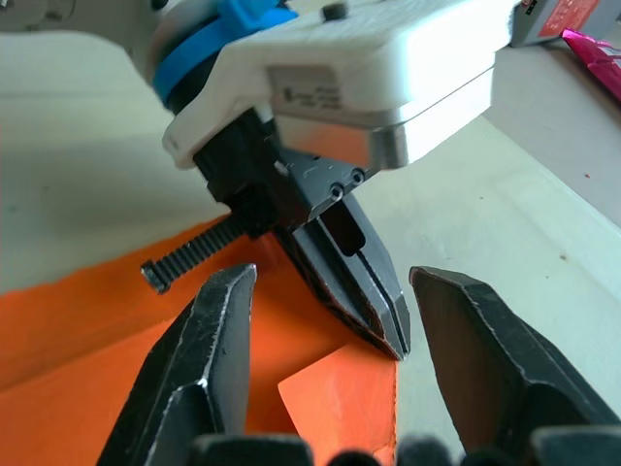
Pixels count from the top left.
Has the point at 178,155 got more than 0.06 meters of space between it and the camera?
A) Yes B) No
A
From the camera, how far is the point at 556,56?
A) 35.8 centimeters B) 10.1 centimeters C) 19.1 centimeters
A
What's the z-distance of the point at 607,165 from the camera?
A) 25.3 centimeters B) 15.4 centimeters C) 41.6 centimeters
A
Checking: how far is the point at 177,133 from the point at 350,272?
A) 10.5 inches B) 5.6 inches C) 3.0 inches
C
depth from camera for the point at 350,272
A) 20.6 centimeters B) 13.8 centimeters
B
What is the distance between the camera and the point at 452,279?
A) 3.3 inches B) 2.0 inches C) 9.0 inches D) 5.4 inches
A
